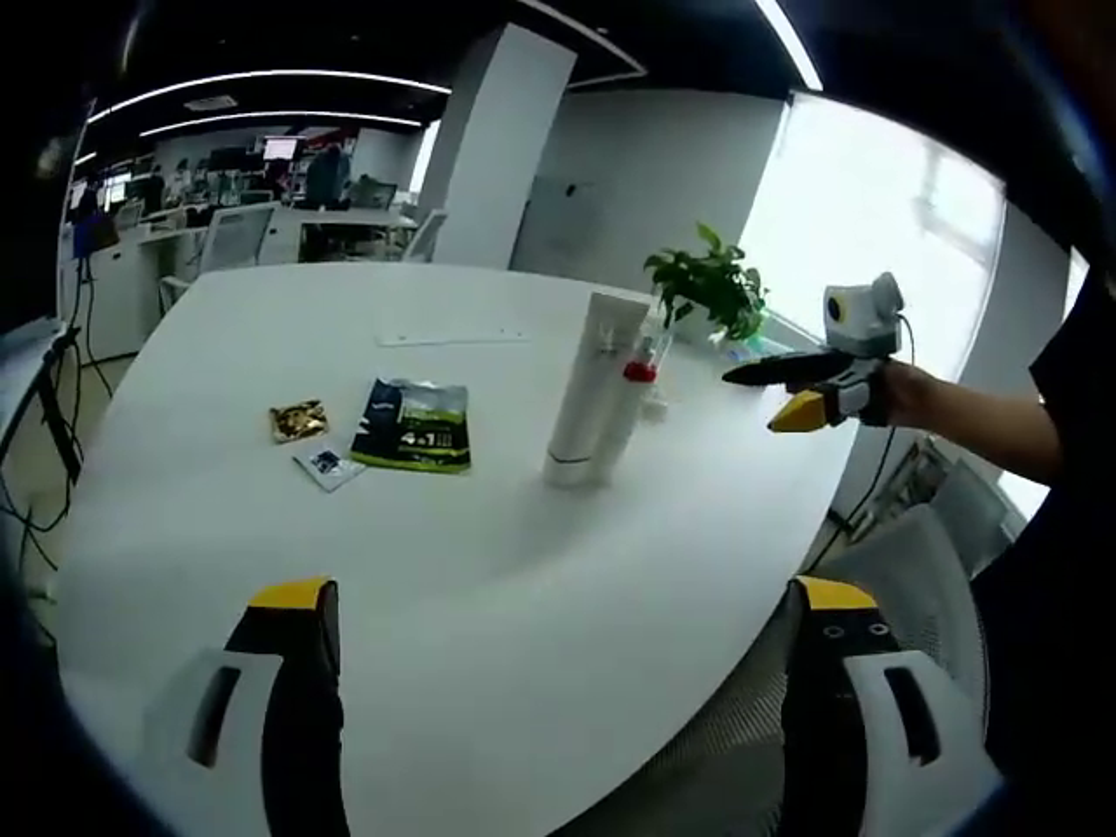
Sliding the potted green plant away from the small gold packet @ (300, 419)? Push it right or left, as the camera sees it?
right

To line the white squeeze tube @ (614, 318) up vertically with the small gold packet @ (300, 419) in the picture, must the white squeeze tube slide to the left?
yes

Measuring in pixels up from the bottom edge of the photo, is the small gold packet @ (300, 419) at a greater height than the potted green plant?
no

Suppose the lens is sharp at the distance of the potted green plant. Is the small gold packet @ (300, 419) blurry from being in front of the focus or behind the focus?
in front of the focus

